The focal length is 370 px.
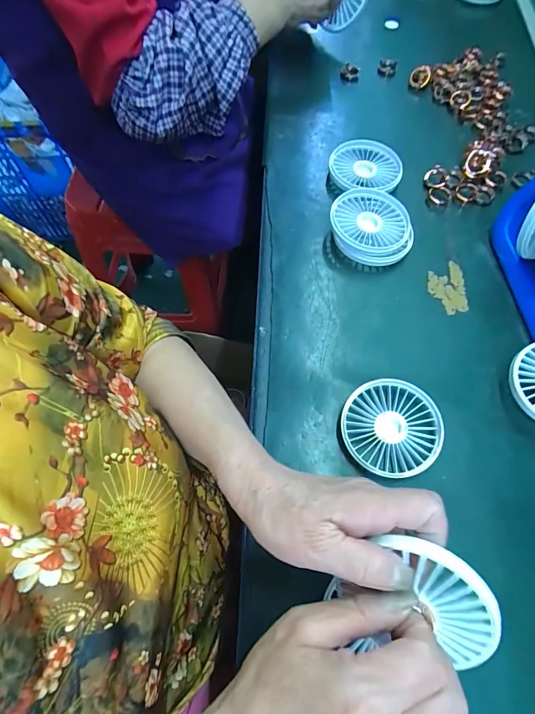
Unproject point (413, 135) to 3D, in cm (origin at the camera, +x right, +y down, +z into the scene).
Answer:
(20.1, -29.8, 54.1)

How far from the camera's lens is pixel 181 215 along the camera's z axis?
0.69 m

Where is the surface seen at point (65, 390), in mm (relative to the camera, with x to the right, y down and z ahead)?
(-107, 19, 193)

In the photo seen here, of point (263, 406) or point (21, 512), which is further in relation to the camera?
point (263, 406)

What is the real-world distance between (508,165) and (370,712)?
0.59 meters

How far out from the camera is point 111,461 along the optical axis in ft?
0.68

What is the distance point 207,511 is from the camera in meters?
0.34

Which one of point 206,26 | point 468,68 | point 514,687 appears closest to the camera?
point 514,687

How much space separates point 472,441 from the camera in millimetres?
340

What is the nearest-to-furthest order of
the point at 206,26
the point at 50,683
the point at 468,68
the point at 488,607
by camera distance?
the point at 50,683 < the point at 488,607 < the point at 206,26 < the point at 468,68

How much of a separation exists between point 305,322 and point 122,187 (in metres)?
0.47

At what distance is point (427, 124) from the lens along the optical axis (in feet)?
1.83

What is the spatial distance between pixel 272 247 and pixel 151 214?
367 millimetres

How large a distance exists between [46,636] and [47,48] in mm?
636

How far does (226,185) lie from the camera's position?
0.71 m

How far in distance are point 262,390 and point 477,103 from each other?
538 mm

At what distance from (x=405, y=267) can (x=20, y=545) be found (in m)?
0.42

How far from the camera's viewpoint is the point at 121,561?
19.9cm

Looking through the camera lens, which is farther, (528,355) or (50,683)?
(528,355)

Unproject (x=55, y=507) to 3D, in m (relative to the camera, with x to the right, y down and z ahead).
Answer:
(-0.104, 0.075, 0.172)

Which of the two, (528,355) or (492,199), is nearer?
(528,355)

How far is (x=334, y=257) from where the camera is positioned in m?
0.44

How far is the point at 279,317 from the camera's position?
400mm
